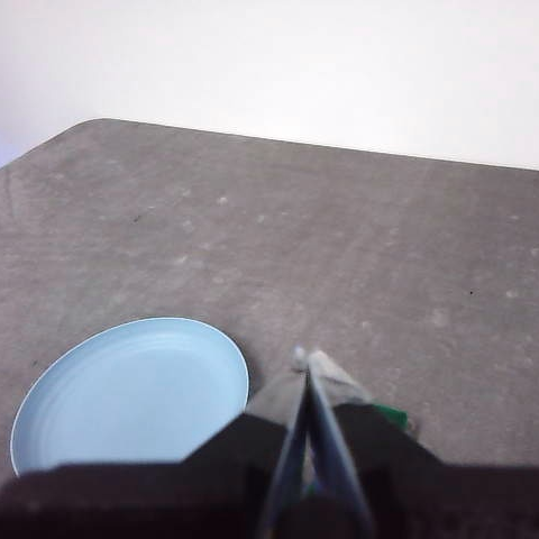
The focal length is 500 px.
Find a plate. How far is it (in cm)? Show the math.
Pixel: (130, 393)
Opposite edges: (24, 400), (249, 382)
Span in pixels = √((249 - 24)² + (400 - 382)²) = 226 px
Physical span ≈ 19.4 cm
Distance from the camera = focal length · physical span / span in pixels = 500 · 19.4 / 226 = 42.9 cm
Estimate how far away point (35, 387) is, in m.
0.450
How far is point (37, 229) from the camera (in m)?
0.721
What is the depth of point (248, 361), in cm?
50.1
